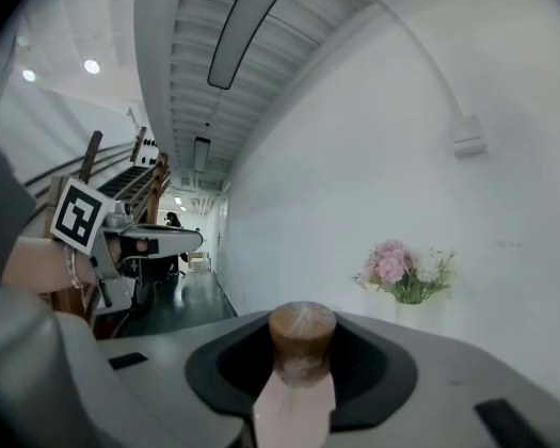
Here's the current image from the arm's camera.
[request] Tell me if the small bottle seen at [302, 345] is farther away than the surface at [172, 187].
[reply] No.
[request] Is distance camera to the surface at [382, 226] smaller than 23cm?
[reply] No.
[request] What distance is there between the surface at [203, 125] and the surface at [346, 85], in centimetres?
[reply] ~221.8cm.
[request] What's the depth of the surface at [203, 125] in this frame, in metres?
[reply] ~2.108m.
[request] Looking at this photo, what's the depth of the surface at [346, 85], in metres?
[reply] ~0.623m.
